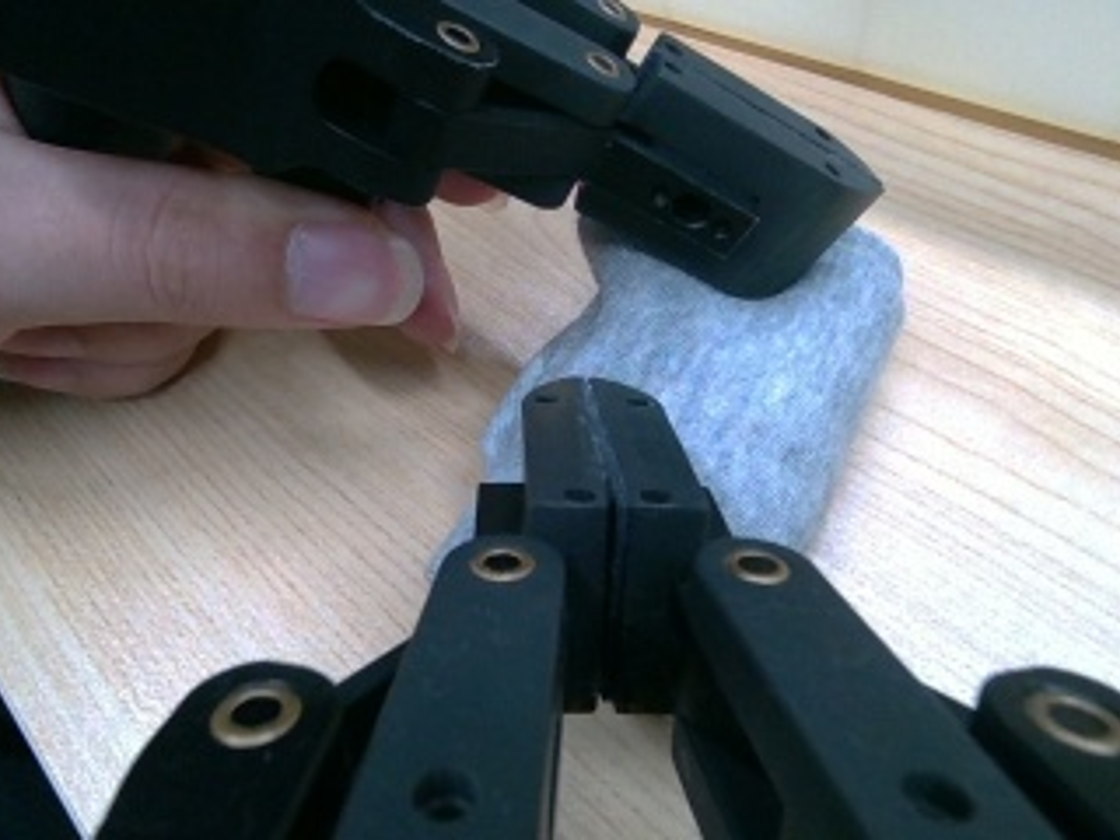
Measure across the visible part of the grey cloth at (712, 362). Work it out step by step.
Physical span ≈ 4.9 cm
Opposite edges: (566, 330), (867, 397)
Span in the image = √((867 - 566)² + (397 - 330)²) = 308 px
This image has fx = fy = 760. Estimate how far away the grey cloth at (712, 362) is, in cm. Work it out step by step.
Depth = focal length × physical span / span in the image = 760 × 4.9 / 308 = 12.1 cm
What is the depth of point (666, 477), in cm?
7.7
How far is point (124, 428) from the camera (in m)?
0.15
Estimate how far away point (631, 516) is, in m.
0.07
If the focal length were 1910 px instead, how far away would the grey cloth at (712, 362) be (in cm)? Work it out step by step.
Depth = focal length × physical span / span in the image = 1910 × 4.9 / 308 = 30.4 cm
